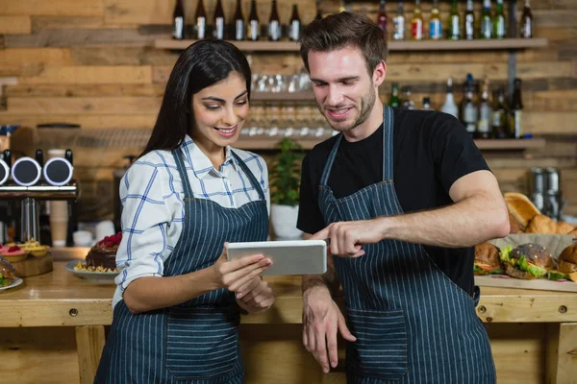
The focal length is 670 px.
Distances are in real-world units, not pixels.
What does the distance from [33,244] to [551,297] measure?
1.68 meters

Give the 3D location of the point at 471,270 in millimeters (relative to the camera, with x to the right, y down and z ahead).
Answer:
(457, 195, 1667)

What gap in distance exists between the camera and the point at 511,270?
2043 mm

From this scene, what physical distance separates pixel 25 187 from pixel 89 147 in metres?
1.43

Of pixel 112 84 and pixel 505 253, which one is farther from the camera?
pixel 112 84

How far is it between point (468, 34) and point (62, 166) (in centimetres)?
253

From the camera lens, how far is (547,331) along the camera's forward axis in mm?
2045

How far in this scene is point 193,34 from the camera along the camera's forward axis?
414 cm

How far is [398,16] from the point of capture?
4070 millimetres

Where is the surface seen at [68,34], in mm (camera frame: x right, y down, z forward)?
(-1382, -995, 4203)

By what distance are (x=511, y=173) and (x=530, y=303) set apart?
2.53 m

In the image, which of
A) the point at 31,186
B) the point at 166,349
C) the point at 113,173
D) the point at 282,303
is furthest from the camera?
the point at 113,173

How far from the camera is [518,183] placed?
14.1ft

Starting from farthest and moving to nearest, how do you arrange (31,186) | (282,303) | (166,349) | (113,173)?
(113,173) → (31,186) → (282,303) → (166,349)

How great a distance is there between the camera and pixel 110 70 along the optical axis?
4.22m

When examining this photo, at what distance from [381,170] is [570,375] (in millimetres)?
906

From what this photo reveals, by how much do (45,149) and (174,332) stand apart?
293 cm

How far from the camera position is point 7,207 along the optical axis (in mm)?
3664

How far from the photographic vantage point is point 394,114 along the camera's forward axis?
1696 mm

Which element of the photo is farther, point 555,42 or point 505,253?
point 555,42

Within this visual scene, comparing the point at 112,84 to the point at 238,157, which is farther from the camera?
the point at 112,84

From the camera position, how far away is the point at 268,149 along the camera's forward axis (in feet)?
13.7

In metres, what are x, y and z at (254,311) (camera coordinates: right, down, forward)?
(-0.09, 0.30, 1.68)
